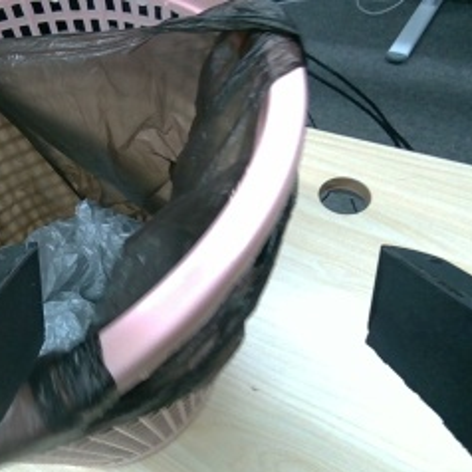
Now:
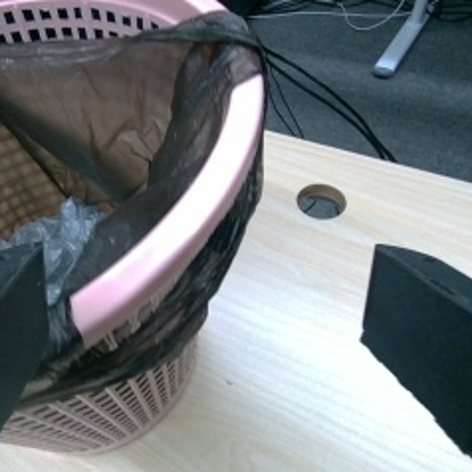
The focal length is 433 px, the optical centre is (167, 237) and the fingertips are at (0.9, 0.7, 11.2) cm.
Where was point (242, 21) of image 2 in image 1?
[276, 7]
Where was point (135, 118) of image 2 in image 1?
[156, 115]
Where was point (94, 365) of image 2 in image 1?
[126, 398]
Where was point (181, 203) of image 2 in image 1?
[223, 216]
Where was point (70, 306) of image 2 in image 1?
[99, 344]
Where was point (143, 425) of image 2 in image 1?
[167, 437]
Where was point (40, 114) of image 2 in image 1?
[53, 113]
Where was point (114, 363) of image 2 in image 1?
[145, 395]
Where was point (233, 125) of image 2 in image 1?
[275, 125]
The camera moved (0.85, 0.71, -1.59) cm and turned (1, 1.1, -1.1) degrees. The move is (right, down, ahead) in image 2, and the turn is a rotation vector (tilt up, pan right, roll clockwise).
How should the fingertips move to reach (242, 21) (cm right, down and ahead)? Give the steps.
Same point in image 1: (276, 7)
Lens distortion: small
Corrected for the turn = (276, 7) rotated by (-1, -1.1, 1.1) degrees = (271, 20)
Disparity in x = 271 − 242 = 29 px
Pixels from centre = 271 − 167 = 104 px
Depth = (focal length × move right − pixels from centre × move ahead) / disparity = (433 × 0.85 − 104 × (-1.59)) / 29 = (368.05 − (-165.36)) / 29 = 533.41 / 29 = 18.4 cm
Right of the camera = (x − centre x) × depth / focal length = (242 − 167) × 18.4 / 433 = 3.2 cm
Down from the camera = (y − centre y) × depth / focal length = (21 − 237) × 18.4 / 433 = -9.2 cm
From the fingertips = (right, down, depth) − fingertips = (3.2, -9.2, 18.4) − (0.9, 0.7, 11.2) = (2.3, -9.9, 7.2) cm
Between the fingers? no
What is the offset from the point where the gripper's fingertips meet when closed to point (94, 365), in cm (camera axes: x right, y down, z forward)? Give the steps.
Same point in image 1: (126, 398)
Lens distortion: small
Corrected for the turn = (126, 398) rotated by (-1, -1.1, 1.1) degrees = (114, 406)
Disparity in y = 406 − 365 = 41 px
Pixels from centre = 406 − 237 = 169 px
Depth = (focal length × move down − pixels from centre × move ahead) / disparity = (433 × 0.71 − 169 × (-1.59)) / 41 = (307.43 − (-268.71)) / 41 = 576.14 / 41 = 14.1 cm
Right of the camera = (x − centre x) × depth / focal length = (94 − 167) × 14.1 / 433 = -2.4 cm
Down from the camera = (y − centre y) × depth / focal length = (365 − 237) × 14.1 / 433 = 4.2 cm
From the fingertips = (right, down, depth) − fingertips = (-2.4, 4.2, 14.1) − (0.9, 0.7, 11.2) = (-3.3, 3.5, 2.9) cm
Between the fingers? no
